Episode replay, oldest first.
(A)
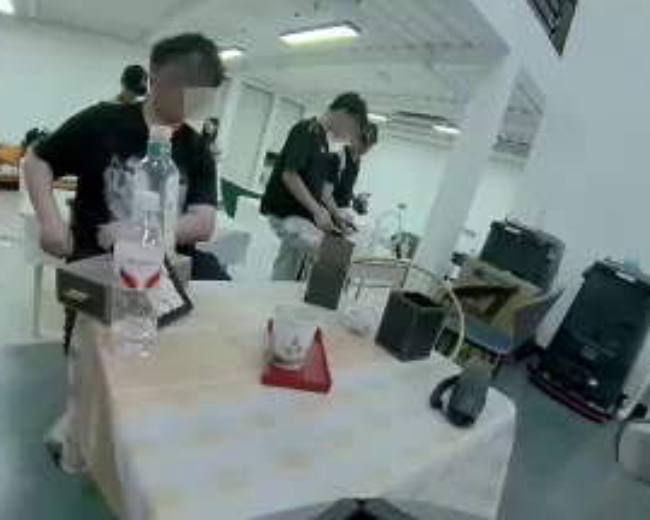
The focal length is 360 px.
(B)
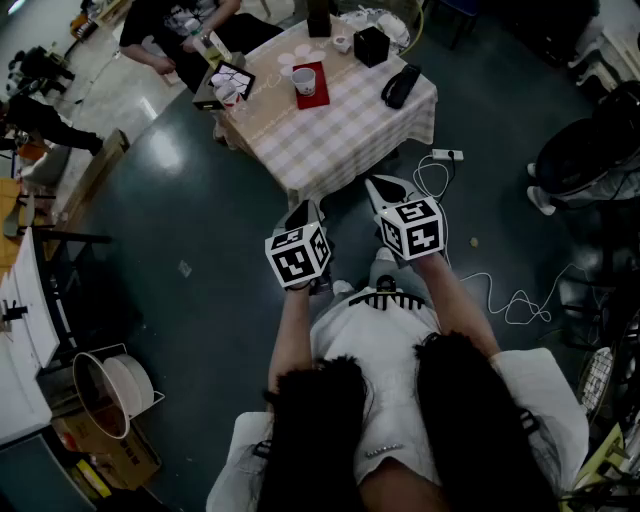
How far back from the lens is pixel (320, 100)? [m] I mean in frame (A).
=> 5.64
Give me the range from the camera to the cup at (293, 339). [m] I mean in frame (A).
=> 0.51
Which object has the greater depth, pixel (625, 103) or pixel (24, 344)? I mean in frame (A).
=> pixel (625, 103)
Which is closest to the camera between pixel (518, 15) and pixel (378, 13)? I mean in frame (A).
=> pixel (518, 15)
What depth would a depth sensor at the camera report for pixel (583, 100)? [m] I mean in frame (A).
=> 2.84
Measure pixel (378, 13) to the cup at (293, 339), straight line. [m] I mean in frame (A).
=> 3.73
